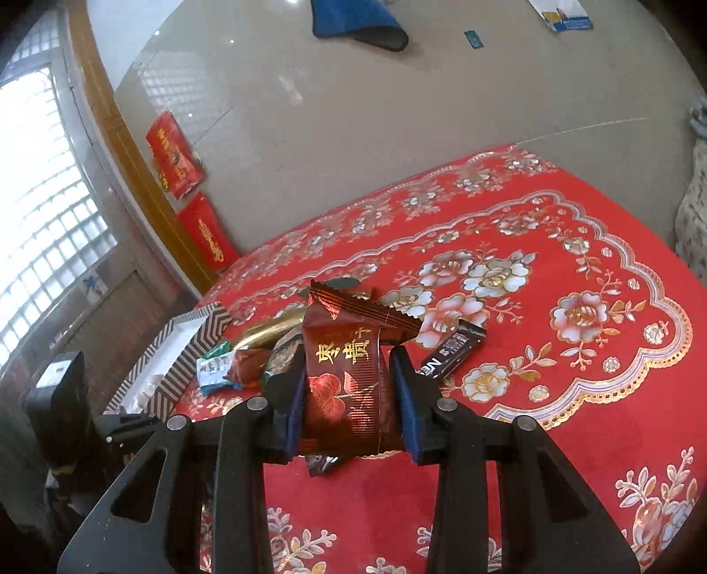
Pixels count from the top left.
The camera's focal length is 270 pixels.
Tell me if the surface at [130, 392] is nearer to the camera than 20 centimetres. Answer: No
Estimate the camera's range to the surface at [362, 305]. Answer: 11.6 centimetres
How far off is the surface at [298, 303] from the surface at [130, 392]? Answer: 41.4 centimetres
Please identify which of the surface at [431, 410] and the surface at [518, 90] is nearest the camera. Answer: The surface at [431, 410]
